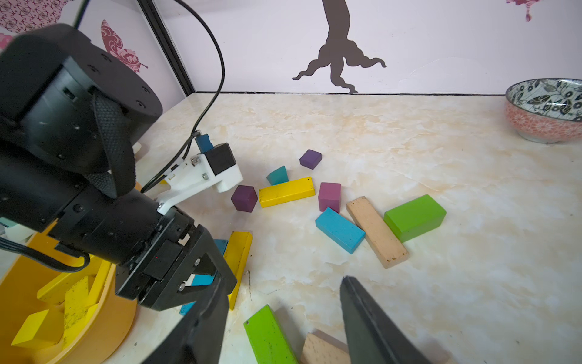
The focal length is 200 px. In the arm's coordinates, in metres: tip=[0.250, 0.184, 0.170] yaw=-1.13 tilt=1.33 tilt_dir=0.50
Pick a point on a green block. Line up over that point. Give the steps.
Green block: at (417, 216)
Spot straight below the gripper: (319, 362)
Offset right in the image ~ 0.134 m
Offset up in the image ~ 0.118 m
Image right, in the arm's axes = (cos(yaw), sin(yaw)) = (cos(-1.13), sin(-1.13)) = (0.427, -0.904)
Image up, in the arm's axes = (-sin(yaw), cos(yaw)) = (0.904, 0.427)
Move = offset right * image right + offset up * image up = 0.134 * (0.427, -0.904) + 0.118 * (0.904, 0.427) = (0.164, -0.071) m
Target = tip + move = (0.250, 0.184) + (0.164, -0.071) = (0.414, 0.113) m
Distance to move = sqrt(0.164**2 + (-0.071)**2) = 0.179 m
Lined up to begin with (within 0.02 m)? 0.179 >= 0.02, so no
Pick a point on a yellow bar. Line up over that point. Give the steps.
Yellow bar: at (294, 190)
Spot straight below the gripper: (319, 362)
Offset right in the image ~ -0.014 m
Offset up in the image ~ 0.197 m
Image right, in the arm's axes = (cos(yaw), sin(yaw)) = (cos(-1.13), sin(-1.13)) = (0.427, -0.904)
Image up, in the arm's axes = (-sin(yaw), cos(yaw)) = (0.904, 0.427)
Move = offset right * image right + offset up * image up = -0.014 * (0.427, -0.904) + 0.197 * (0.904, 0.427) = (0.172, 0.097) m
Target = tip + move = (0.250, 0.184) + (0.172, 0.097) = (0.422, 0.281) m
Distance to move = sqrt(0.172**2 + 0.097**2) = 0.197 m
Lined up to begin with (within 0.02 m)? 0.197 >= 0.02, so no
